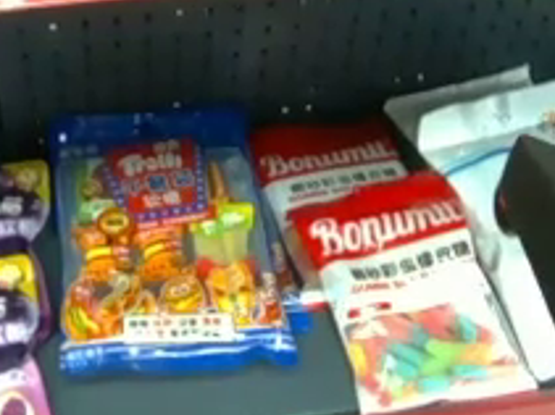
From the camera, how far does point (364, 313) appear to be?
62.3 cm

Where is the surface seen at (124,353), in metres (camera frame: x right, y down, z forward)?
(-0.104, 0.101, 0.572)

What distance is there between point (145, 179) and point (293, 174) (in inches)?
4.85

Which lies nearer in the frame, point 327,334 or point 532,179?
point 532,179

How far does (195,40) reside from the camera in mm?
692

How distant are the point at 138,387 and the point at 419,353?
197mm

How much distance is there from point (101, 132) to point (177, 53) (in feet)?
0.295

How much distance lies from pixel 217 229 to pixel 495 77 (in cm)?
28.8

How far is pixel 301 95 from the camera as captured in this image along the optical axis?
29.86 inches

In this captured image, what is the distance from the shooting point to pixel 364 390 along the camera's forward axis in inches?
23.87

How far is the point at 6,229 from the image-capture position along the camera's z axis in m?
0.638

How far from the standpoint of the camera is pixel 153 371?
0.590 meters

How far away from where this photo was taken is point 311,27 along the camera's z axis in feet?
2.348

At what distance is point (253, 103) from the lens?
752 millimetres

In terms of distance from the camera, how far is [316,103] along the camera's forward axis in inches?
30.40

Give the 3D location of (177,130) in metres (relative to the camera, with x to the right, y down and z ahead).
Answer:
(-0.084, -0.063, 0.702)

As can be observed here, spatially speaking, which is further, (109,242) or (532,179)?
(109,242)

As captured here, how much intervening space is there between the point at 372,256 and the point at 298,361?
9.3 cm

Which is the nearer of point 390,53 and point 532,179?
point 532,179

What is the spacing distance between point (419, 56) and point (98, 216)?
32.4 cm

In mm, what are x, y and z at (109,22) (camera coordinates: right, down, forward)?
(-131, -144, 653)
